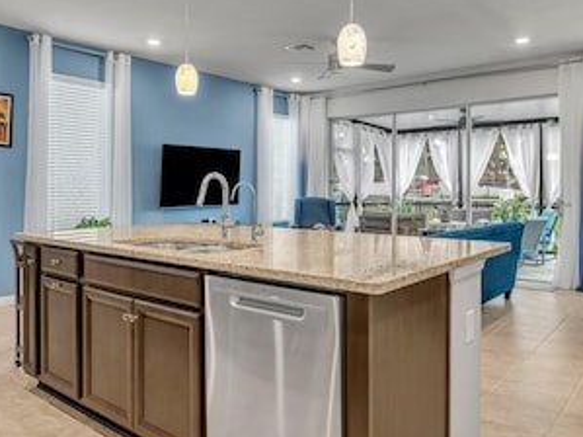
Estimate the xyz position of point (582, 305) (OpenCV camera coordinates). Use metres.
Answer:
(2.80, 0.83, 5.35)

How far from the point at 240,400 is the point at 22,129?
4322 mm

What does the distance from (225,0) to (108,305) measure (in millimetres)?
2850

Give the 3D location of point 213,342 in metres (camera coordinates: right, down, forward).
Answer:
(-0.29, 0.45, 2.04)

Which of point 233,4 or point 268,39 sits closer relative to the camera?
point 233,4

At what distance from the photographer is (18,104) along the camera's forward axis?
5.19 m

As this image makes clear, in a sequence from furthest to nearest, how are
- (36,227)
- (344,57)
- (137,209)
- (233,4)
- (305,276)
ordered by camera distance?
(137,209) > (36,227) > (233,4) > (344,57) > (305,276)

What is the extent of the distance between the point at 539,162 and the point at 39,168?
6.00 meters

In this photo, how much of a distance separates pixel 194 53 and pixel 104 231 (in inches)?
136

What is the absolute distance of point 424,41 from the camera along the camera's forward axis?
555 centimetres

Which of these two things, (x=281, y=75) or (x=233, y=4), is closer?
(x=233, y=4)

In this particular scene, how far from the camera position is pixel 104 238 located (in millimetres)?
2795

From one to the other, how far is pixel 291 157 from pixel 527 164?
3408 mm

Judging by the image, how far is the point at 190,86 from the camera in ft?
11.3

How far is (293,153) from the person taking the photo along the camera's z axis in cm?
857

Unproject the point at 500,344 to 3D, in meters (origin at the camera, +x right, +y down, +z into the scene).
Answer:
(1.53, 0.91, 4.09)

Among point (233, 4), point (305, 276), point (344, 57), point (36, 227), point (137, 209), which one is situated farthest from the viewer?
point (137, 209)

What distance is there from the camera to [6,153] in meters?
5.13

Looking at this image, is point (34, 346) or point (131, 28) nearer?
point (34, 346)

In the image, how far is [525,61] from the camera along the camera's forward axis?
6.34 meters

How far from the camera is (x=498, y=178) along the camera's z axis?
7.22 metres

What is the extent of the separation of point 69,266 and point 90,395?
2.08 ft

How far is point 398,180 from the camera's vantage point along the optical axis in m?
7.94
